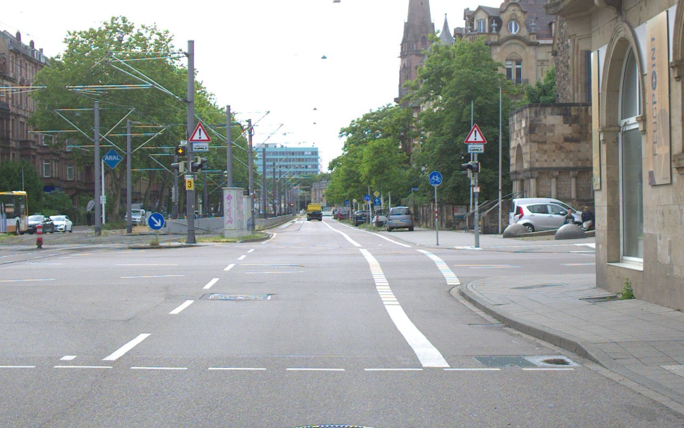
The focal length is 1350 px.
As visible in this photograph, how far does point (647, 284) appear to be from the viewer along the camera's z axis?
1917 centimetres

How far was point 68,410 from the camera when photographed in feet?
31.8

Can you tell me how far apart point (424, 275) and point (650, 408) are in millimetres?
18918

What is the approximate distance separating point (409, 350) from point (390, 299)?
327 inches

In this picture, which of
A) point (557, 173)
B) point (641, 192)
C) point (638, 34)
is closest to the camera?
point (638, 34)

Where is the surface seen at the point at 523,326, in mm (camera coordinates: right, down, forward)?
(2404, 1483, 17861)

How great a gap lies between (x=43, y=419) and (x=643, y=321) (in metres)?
9.35

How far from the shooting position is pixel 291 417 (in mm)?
9399

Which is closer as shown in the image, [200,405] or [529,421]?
[529,421]

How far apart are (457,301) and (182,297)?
14.9 ft

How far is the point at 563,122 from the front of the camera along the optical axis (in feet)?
236

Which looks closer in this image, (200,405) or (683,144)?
(200,405)

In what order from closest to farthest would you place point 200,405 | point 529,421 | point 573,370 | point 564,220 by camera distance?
1. point 529,421
2. point 200,405
3. point 573,370
4. point 564,220

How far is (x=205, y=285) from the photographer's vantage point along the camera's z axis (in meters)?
25.4

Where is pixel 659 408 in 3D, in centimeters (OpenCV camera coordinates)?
(233, 141, 990)

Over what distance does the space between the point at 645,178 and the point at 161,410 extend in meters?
13.0

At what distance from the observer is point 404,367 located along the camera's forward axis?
12.6 metres

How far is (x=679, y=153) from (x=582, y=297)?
3928 mm

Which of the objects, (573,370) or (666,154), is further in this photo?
(666,154)

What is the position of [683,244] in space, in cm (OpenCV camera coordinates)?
(437, 39, 1727)

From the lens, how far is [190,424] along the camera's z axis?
9.14 meters

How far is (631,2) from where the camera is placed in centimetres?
1979

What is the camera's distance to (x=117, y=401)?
10095mm
